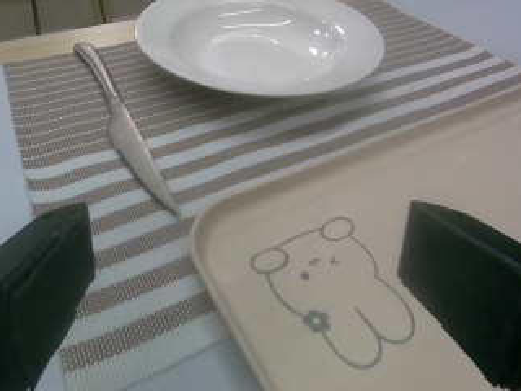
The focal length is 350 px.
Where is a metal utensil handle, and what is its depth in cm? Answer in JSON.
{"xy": [83, 48], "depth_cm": 32.6}
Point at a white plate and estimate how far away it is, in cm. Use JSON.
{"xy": [262, 48], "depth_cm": 33.9}
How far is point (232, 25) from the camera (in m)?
0.354
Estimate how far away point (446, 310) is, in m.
0.078
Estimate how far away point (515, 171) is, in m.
0.243
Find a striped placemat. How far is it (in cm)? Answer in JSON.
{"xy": [230, 140], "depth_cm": 25.4}
